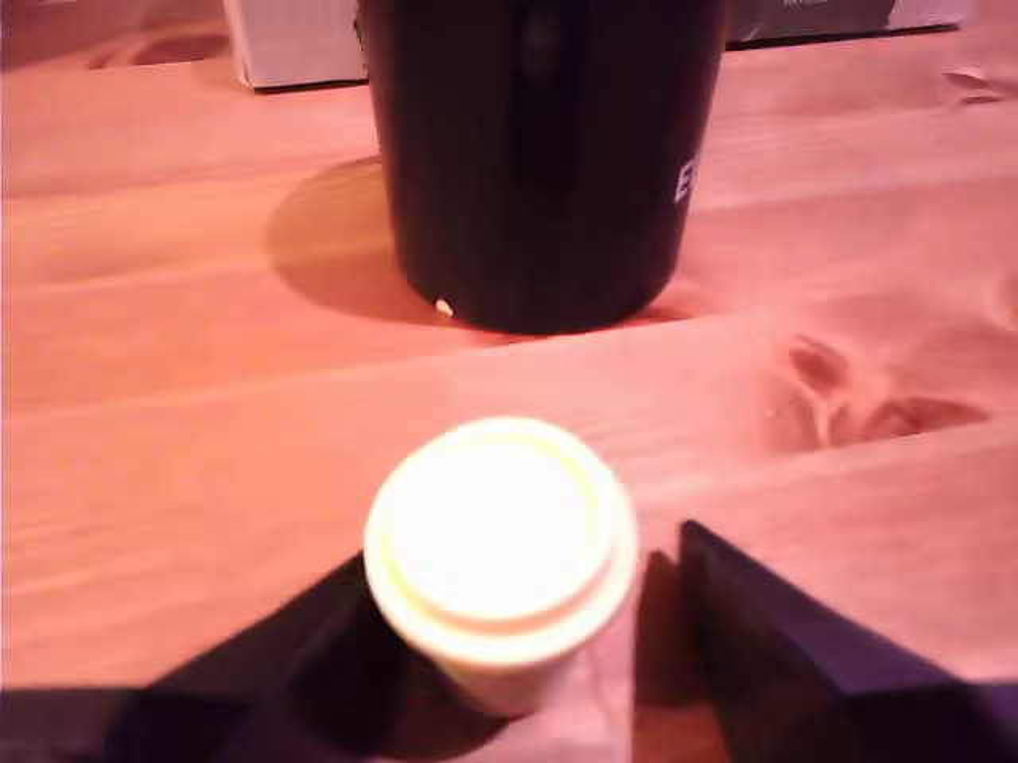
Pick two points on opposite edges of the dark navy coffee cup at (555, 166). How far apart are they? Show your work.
True size ~ 7.2 cm
Opposite edges: (384, 166), (695, 166)
Apparent size = 695 - 384 = 311 px
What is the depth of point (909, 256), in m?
0.202
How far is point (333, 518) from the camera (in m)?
0.143
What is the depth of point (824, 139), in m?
0.248
